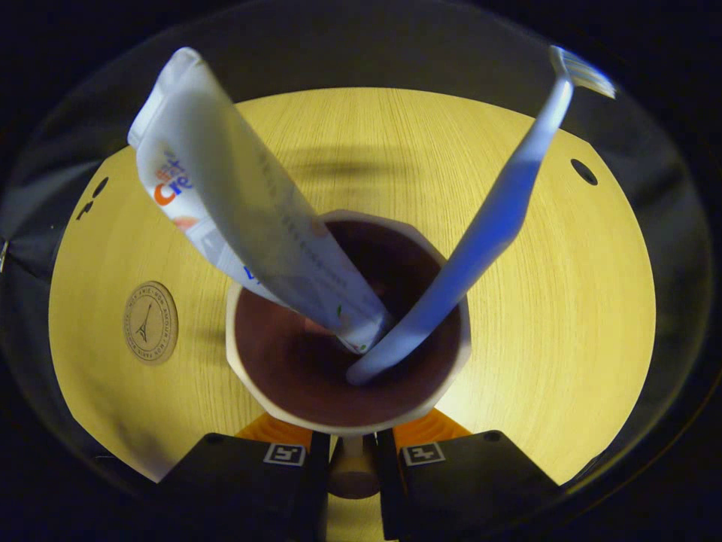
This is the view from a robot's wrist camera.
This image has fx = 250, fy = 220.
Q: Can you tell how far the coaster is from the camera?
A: The coaster lies at roughly 0.158 meters from the camera.
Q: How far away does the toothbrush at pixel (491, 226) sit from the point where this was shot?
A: The z-distance from the camera to the toothbrush at pixel (491, 226) is 0.045 meters.
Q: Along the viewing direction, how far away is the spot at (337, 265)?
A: The depth at the spot at (337, 265) is 0.064 meters.
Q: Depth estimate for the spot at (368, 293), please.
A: The estimated depth of the spot at (368, 293) from the camera is 0.078 meters.
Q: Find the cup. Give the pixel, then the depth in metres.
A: (298, 366), 0.094 meters
